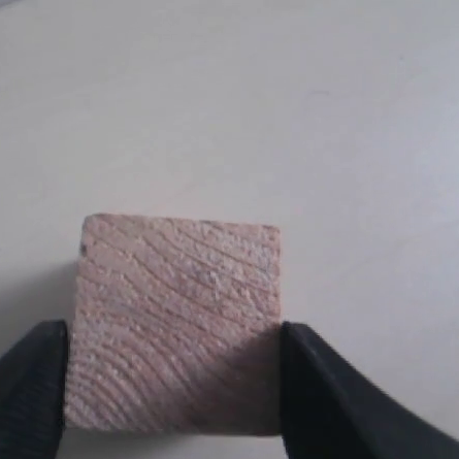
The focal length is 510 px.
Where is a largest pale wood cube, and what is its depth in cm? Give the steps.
Position in the image: (175, 351)
Edge pixels: (171, 431), (177, 219)
Apparent span = √((177 − 171)² + (431 − 219)²) = 212 px
Real span ≈ 4.8 cm
Distance from the camera = focal length × real span ÷ apparent span = 510 × 4.8 ÷ 212 = 11.5 cm
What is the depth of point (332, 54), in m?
0.212
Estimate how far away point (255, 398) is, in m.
0.110
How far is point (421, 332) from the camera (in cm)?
18.2
